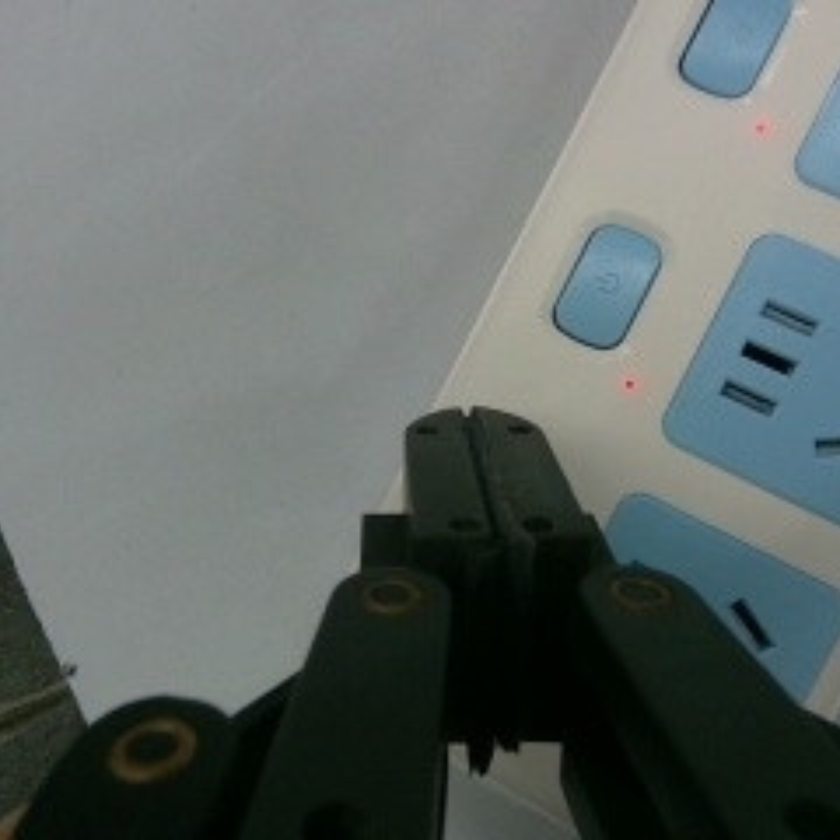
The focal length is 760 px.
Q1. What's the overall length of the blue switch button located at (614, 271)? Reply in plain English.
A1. Somewhere around 1.8 cm.

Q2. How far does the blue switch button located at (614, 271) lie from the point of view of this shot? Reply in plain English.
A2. 11.4 cm from the camera.

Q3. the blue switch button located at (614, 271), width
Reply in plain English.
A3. It measures about 1.1 cm.

